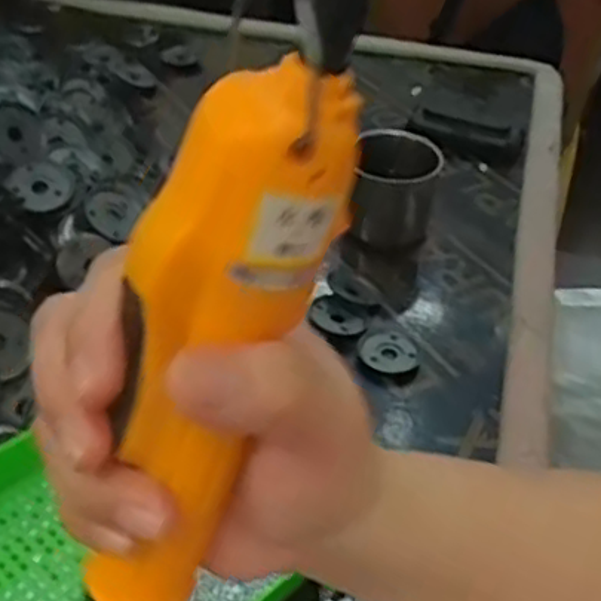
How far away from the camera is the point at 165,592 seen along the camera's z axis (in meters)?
0.238

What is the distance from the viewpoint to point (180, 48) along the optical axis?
3.080 ft

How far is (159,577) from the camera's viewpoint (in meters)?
0.239

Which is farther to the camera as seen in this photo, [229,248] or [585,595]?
[585,595]

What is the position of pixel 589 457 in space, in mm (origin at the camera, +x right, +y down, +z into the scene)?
(277, 151, 792)

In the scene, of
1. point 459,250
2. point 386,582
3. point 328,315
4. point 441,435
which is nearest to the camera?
point 386,582

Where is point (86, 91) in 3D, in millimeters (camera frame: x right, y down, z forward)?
(-188, -185, 747)

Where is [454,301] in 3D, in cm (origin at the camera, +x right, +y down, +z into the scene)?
(11.3, 0.1, 61.2)

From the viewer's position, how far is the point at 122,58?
88.4 cm

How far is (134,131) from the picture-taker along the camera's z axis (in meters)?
0.754

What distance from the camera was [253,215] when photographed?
173mm

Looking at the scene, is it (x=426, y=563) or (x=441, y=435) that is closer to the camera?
(x=426, y=563)

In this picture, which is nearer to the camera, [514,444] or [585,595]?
[585,595]

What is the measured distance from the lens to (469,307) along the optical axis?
0.608 metres

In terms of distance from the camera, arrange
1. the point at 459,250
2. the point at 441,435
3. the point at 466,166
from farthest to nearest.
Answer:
the point at 466,166, the point at 459,250, the point at 441,435

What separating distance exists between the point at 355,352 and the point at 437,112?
0.343m

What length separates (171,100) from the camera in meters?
0.859

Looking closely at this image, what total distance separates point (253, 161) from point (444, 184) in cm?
60.6

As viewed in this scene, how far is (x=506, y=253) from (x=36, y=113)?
371 mm

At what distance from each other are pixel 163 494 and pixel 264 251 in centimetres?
7.2

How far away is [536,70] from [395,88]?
0.164 m

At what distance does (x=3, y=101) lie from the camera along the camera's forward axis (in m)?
0.587

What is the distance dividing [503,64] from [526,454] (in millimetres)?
595
